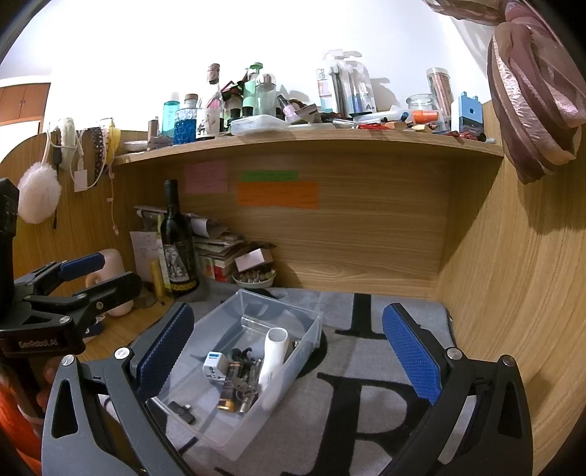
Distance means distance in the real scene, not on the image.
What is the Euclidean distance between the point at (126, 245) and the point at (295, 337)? 47.5 centimeters.
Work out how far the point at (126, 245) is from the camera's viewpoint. 48.1 centimeters.
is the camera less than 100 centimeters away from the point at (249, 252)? Yes.
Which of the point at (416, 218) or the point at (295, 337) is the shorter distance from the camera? The point at (295, 337).
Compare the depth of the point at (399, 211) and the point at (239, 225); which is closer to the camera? The point at (399, 211).
